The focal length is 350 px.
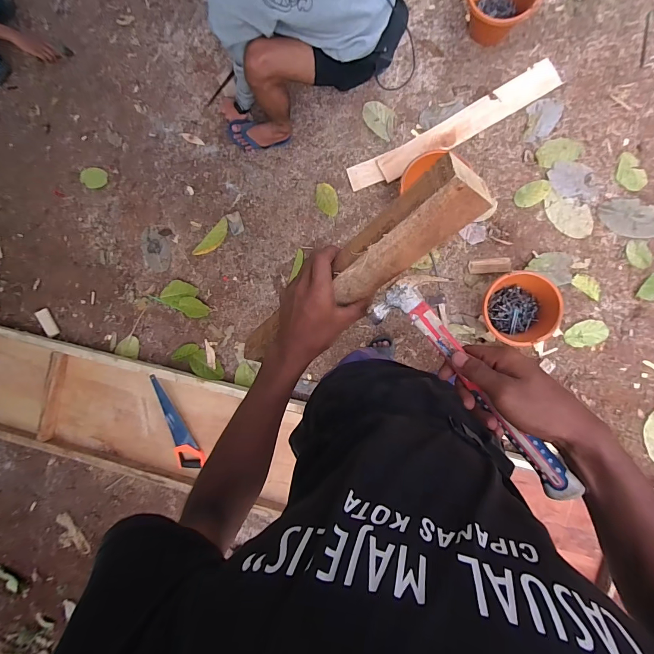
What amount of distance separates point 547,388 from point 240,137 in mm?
1447

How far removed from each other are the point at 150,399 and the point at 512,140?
1778 millimetres

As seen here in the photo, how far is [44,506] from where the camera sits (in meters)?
1.665

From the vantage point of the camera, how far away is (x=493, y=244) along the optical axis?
4.367 feet

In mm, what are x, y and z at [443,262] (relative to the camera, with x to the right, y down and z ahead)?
(454, -250, 1362)

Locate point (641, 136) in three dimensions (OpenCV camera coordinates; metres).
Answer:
(1.117, -0.676, 1.244)

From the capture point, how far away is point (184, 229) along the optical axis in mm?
1511

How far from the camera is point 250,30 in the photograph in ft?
3.098

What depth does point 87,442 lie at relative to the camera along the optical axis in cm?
154.1

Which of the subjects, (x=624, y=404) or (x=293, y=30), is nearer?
(x=293, y=30)

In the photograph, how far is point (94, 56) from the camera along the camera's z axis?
5.110 ft

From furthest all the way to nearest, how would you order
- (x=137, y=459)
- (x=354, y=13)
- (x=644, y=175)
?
1. (x=137, y=459)
2. (x=644, y=175)
3. (x=354, y=13)

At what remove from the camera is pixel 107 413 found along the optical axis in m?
1.530

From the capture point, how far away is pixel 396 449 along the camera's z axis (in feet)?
1.108

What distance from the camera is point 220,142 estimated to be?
147.7 cm

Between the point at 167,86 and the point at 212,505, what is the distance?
175.8cm

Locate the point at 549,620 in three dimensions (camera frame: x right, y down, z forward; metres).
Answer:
(0.124, 0.164, 0.196)

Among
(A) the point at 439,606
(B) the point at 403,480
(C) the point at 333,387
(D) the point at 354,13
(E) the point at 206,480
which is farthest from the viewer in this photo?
(D) the point at 354,13

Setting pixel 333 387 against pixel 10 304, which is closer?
pixel 333 387

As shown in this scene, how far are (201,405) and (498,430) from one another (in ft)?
4.367

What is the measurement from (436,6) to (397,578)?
1802 mm

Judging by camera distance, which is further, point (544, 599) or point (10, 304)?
point (10, 304)

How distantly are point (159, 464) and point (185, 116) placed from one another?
1516mm
